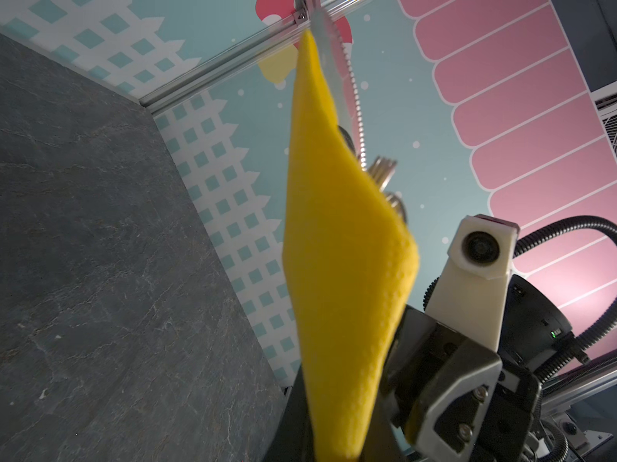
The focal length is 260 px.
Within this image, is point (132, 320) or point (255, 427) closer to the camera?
point (132, 320)

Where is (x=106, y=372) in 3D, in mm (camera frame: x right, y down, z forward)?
(-214, 142, 306)

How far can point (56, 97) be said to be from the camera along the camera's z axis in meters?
0.397

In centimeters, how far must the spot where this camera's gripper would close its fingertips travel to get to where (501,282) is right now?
12.6

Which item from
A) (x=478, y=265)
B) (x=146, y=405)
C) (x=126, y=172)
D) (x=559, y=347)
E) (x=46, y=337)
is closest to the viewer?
(x=478, y=265)

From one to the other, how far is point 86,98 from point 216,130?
0.793 feet

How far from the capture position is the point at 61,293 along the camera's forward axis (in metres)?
0.300

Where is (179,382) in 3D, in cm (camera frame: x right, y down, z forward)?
(-17.6, 19.5, 38.3)

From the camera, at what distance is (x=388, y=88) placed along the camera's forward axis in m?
0.592

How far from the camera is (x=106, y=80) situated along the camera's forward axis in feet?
1.791

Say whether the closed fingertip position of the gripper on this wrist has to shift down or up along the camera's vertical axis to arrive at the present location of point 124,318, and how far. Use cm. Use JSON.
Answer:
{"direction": "down", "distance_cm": 5.4}

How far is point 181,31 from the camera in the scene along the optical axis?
0.512 m

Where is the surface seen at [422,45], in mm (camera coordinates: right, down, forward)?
(270, -411, 575)

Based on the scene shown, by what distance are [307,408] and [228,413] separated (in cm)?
45.9

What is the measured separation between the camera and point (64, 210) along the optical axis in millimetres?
340

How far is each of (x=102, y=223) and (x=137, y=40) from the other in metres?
0.334

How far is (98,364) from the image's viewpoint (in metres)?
0.303

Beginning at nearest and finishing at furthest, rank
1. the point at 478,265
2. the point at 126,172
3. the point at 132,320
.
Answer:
the point at 478,265, the point at 132,320, the point at 126,172

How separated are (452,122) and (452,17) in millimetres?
227

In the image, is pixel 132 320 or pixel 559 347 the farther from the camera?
pixel 132 320

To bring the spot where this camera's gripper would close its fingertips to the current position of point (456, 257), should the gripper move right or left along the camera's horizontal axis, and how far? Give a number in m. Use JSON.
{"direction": "right", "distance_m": 0.091}

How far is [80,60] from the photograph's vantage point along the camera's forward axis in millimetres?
488

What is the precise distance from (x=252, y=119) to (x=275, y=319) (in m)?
0.465

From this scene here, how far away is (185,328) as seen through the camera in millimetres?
437

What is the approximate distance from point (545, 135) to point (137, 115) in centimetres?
90.2

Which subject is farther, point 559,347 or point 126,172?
point 126,172

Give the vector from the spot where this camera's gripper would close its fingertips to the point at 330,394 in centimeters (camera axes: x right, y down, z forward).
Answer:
(-0.4, -1.2, -3.4)
